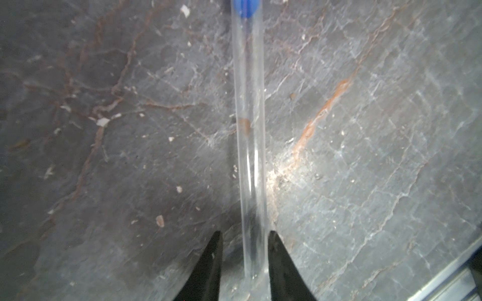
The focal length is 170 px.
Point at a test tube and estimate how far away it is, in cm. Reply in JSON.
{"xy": [246, 9], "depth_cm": 8.6}
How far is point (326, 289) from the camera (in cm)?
11.5
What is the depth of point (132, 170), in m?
0.085
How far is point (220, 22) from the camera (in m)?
0.085
